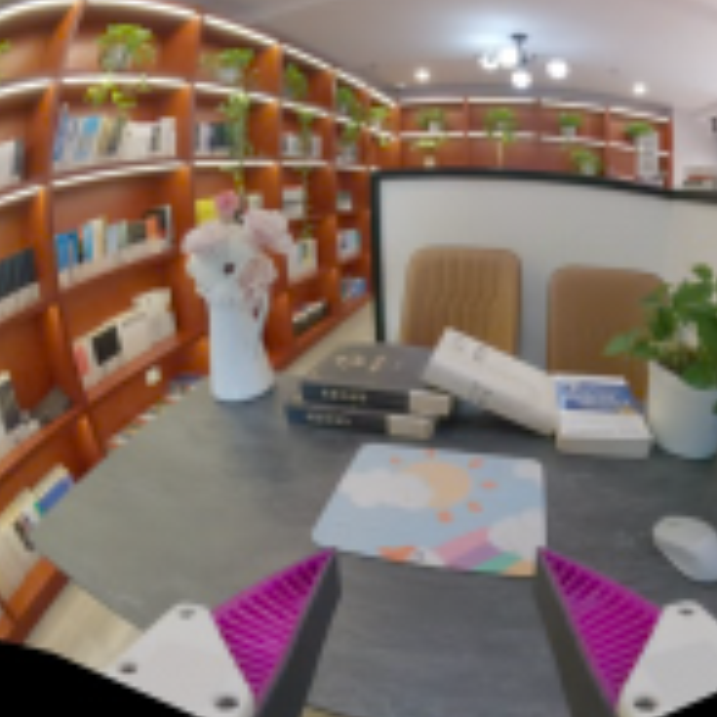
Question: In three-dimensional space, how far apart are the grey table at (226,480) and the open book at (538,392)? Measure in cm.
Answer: 47.6 centimetres.

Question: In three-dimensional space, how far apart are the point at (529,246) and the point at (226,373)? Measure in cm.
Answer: 117.5 centimetres.

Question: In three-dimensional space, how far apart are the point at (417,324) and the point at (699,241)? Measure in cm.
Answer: 101.6 centimetres.

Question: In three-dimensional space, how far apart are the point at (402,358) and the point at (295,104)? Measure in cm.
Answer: 258.5 centimetres.

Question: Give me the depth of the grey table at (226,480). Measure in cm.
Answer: 55.1 centimetres.

